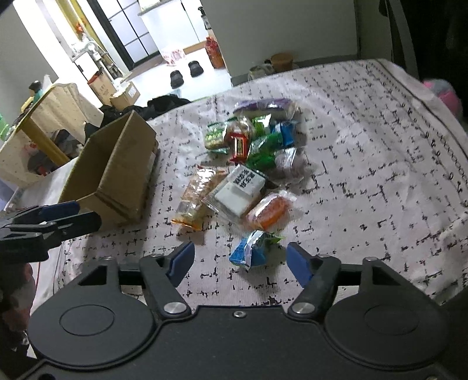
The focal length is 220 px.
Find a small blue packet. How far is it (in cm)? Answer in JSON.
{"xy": [249, 253], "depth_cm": 21.3}
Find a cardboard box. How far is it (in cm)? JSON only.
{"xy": [109, 176], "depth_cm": 27.8}
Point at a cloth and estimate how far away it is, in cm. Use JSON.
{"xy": [385, 193], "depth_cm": 22.4}
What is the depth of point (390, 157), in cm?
23.2
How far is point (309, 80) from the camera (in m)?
0.385
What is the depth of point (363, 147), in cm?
26.1
